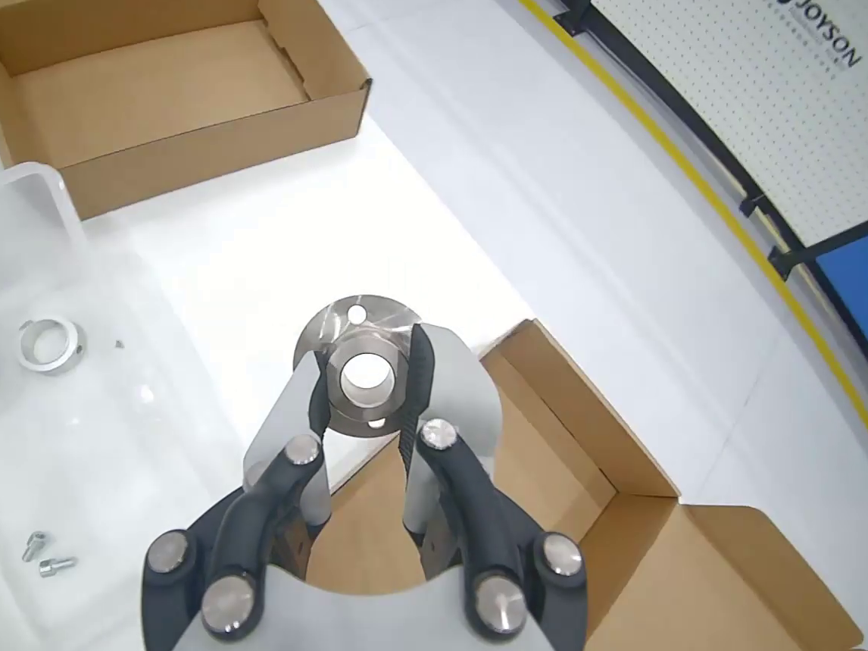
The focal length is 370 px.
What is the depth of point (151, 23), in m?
0.388
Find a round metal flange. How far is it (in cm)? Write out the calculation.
Pixel: (352, 328)
Edges: (340, 432), (364, 295)
Size in the image = √((364 − 340)² + (432 − 295)²) = 139 px
Real size ≈ 4.7 cm
Depth = focal length × real size ÷ size in the image = 370 × 4.7 ÷ 139 = 12.5 cm
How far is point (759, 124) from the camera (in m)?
1.077
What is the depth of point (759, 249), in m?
1.267
